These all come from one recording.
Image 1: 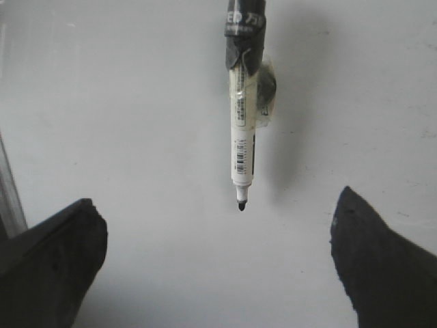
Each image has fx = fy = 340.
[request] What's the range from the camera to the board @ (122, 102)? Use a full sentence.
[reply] From the viewpoint of this photo, the board @ (122, 102) is 23.1 centimetres away.
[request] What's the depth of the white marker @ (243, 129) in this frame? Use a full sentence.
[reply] Measured from the camera, the white marker @ (243, 129) is 19.8 centimetres away.
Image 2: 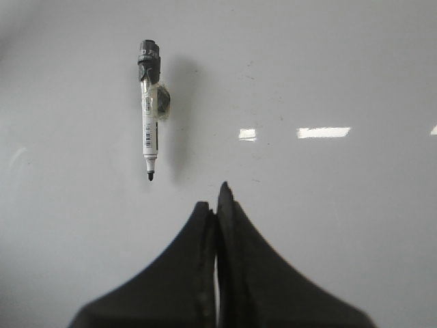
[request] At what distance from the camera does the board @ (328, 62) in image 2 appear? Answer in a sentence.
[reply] The distance between the camera and the board @ (328, 62) in image 2 comes out to 35.6 centimetres.
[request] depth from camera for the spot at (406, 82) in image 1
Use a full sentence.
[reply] The estimated depth of the spot at (406, 82) in image 1 from the camera is 19.6 centimetres.
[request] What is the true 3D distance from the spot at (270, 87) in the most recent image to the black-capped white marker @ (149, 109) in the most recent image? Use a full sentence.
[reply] The real-world distance between the spot at (270, 87) in the most recent image and the black-capped white marker @ (149, 109) in the most recent image is approximately 12.8 centimetres.
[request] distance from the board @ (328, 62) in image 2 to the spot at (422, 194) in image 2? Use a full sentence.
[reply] The straight-line distance between the board @ (328, 62) in image 2 and the spot at (422, 194) in image 2 is 16.7 centimetres.
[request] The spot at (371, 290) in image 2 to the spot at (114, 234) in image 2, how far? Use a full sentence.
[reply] The distance of the spot at (371, 290) in image 2 from the spot at (114, 234) in image 2 is about 26.9 centimetres.
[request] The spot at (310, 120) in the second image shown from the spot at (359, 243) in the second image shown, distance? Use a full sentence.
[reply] Measured in 3D, the distance from the spot at (310, 120) in the second image shown to the spot at (359, 243) in the second image shown is 13.6 centimetres.
